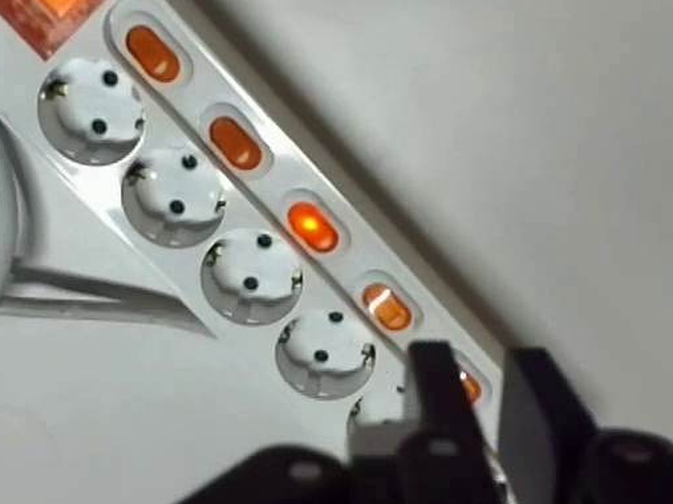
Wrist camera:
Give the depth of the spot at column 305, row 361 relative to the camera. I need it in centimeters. About 40 cm from the camera.
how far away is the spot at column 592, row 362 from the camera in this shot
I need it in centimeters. Its depth is about 41 cm.
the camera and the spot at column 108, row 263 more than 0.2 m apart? Yes.
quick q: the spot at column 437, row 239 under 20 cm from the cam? No.
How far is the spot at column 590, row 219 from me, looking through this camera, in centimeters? I'd say 39 cm.
